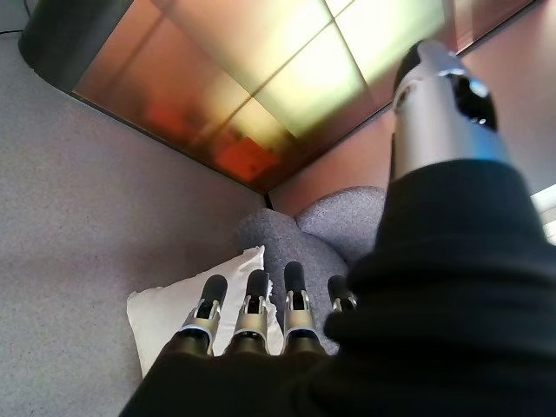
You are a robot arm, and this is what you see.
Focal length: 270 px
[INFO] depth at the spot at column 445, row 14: 111.3 centimeters
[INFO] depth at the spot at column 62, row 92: 89.9 centimeters
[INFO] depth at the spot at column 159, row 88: 102.6 centimeters
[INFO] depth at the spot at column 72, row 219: 73.0 centimeters
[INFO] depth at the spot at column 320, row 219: 95.7 centimeters
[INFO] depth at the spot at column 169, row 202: 104.3 centimeters
